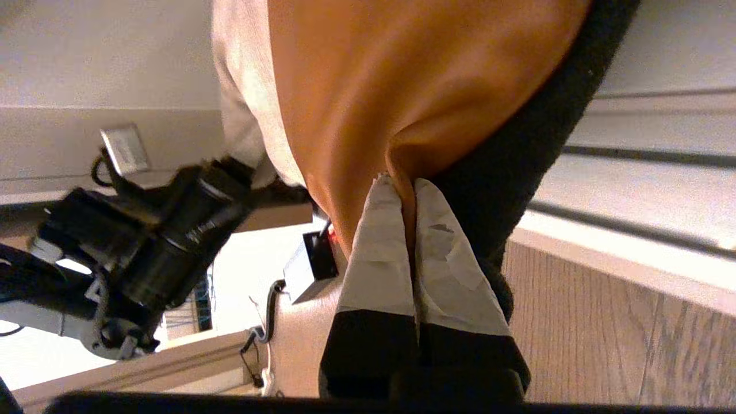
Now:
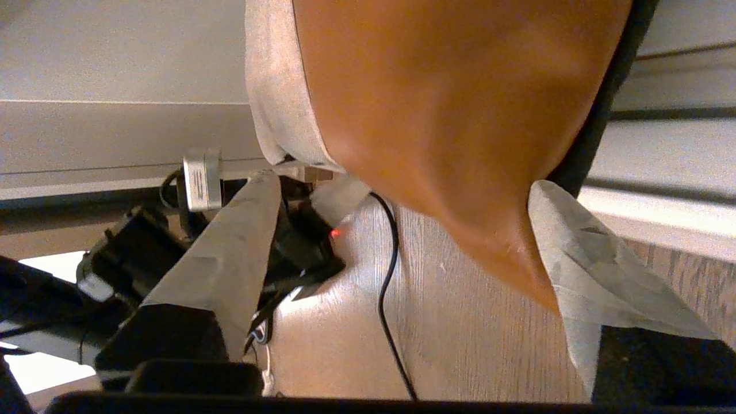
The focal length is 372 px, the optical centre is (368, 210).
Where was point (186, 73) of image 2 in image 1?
[184, 78]
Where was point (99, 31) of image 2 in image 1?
[95, 36]
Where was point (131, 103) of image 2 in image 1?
[128, 109]
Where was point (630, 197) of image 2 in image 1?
[632, 240]
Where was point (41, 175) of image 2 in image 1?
[35, 182]
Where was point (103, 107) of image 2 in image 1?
[99, 113]
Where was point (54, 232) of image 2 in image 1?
hidden
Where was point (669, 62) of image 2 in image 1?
[678, 103]
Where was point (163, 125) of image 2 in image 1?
[160, 131]
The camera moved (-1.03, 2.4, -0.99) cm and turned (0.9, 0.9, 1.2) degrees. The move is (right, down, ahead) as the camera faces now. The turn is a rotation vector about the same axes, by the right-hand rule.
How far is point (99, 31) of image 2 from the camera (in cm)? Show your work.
Same point in image 1: (95, 36)
Lens distortion: small
With the camera's turn undone = (95, 36) rotated by (-0.9, -0.9, -1.2) degrees = (84, 47)
Parallax in y = 47 - 31 = 16 px
Pixels from centre = 47 - 210 = -163 px
Depth = (focal length * move down - pixels from centre * move ahead) / parallax = (372 * 2.4 - (-163) * (-0.99)) / 16 = (892.8 - 161.37) / 16 = 731.43 / 16 = 45.7 cm
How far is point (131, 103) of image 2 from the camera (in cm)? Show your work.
Same point in image 1: (128, 109)
Lens distortion: small
With the camera's turn undone = (128, 109) rotated by (-0.9, -0.9, -1.2) degrees = (119, 119)
Parallax in y = 119 - 103 = 16 px
Pixels from centre = 119 - 210 = -91 px
Depth = (focal length * move down - pixels from centre * move ahead) / parallax = (372 * 2.4 - (-91) * (-0.99)) / 16 = (892.8 - 90.09) / 16 = 802.71 / 16 = 50.2 cm
